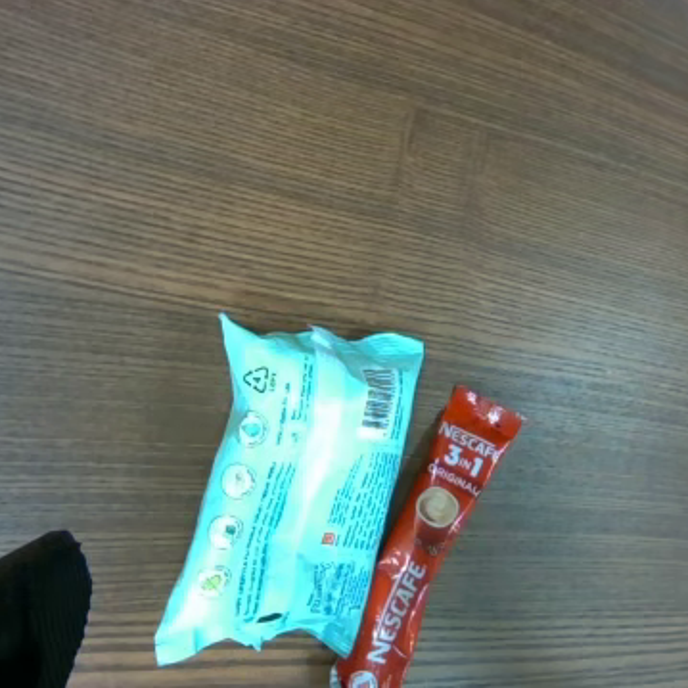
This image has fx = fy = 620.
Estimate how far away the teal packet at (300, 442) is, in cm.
24.0
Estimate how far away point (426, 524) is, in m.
0.268
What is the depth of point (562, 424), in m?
0.312
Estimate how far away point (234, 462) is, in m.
0.216
